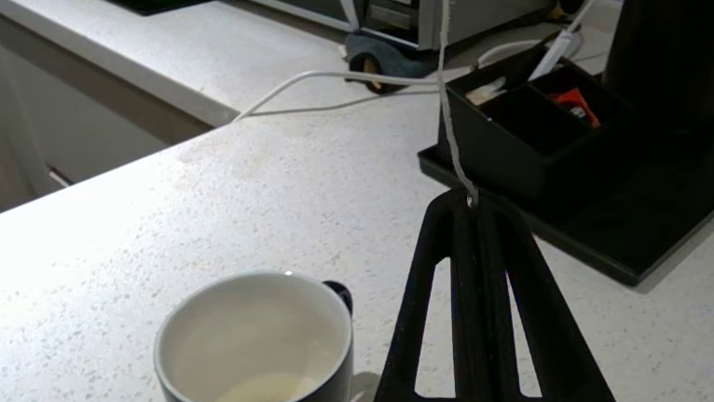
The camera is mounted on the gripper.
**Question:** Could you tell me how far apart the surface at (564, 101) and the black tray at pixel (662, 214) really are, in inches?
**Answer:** ~5.9 inches

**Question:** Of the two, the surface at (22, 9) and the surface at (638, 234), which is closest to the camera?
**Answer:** the surface at (638, 234)

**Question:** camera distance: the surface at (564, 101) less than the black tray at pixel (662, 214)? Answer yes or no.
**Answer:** no

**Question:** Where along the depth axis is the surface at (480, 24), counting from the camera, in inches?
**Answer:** ~33.1 inches

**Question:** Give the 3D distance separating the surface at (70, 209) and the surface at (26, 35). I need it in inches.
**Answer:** ~28.3 inches

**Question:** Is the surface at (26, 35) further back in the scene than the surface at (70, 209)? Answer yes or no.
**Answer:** yes

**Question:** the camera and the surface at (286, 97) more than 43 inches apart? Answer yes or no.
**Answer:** no

